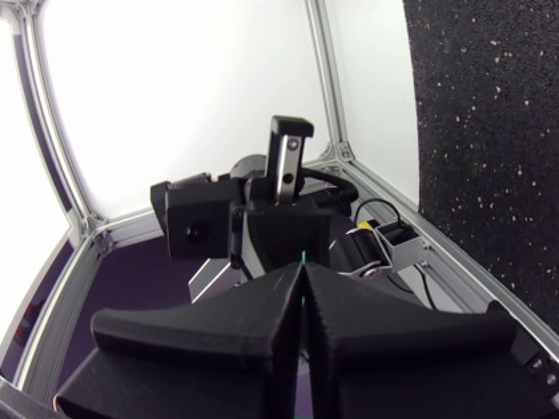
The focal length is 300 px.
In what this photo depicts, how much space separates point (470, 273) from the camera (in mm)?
351

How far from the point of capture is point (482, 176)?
12.05 inches

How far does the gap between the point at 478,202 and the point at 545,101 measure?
17.3cm

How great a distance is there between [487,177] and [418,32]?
8.44 inches

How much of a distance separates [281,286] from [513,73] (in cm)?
29.8

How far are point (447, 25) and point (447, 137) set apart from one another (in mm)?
151

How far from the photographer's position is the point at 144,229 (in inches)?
31.53

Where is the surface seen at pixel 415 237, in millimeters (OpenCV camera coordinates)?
(221, 48, 459)

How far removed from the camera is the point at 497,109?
247mm

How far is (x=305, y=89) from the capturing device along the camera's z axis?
74.2cm

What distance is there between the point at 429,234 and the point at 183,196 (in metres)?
0.395

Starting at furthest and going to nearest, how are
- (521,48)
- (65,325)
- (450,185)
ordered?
(65,325) > (450,185) > (521,48)

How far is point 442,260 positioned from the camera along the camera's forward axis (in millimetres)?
414

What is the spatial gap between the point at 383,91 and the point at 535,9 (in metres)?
0.362

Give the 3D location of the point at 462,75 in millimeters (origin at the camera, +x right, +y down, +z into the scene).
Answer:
(212, -156, 281)

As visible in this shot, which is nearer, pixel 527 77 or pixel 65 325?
pixel 527 77

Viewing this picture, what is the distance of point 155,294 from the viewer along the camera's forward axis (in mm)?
1472

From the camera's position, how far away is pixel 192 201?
19.1 cm

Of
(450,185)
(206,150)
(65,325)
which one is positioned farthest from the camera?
(206,150)

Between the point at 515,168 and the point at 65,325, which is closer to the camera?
the point at 515,168

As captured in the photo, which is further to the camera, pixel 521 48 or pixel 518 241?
pixel 518 241

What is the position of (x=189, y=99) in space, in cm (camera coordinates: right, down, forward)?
(-22.9, -27.1, 70.0)

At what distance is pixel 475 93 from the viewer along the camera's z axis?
270 mm
